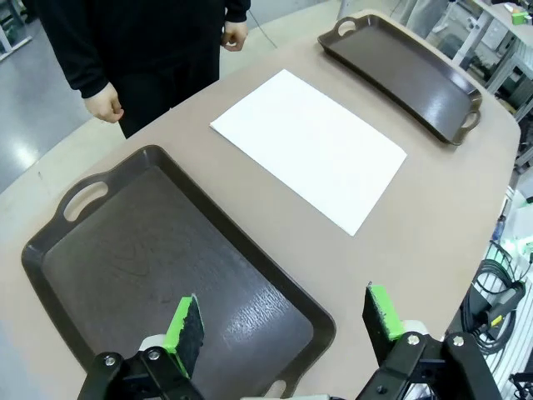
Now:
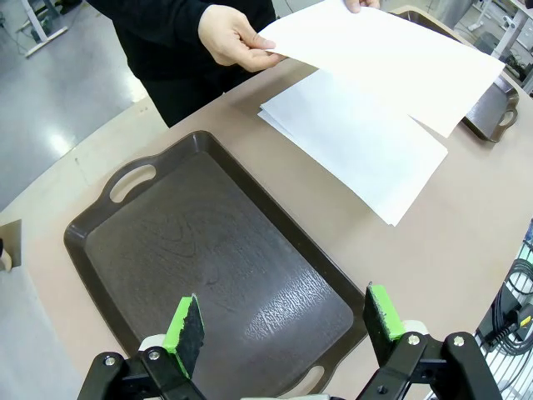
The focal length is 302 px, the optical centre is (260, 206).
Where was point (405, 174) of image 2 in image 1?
[362, 182]
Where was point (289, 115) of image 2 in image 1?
[243, 126]
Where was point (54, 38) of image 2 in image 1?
[18, 48]
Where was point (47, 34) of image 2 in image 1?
[12, 44]
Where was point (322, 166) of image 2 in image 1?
[277, 177]
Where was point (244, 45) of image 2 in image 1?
moved
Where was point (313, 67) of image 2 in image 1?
[268, 76]
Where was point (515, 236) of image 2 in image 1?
[480, 238]
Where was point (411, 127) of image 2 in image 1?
[369, 134]
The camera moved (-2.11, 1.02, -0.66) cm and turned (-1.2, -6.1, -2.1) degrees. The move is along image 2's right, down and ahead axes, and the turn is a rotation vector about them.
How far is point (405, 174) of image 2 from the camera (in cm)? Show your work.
Match in image 1: (362, 182)
Lens distortion: too large to triangulate
Depth by eye ≈ 47.3 cm
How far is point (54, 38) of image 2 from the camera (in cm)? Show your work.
Match in image 1: (18, 48)
Lens distortion: too large to triangulate
Depth by eye ≈ 185.6 cm
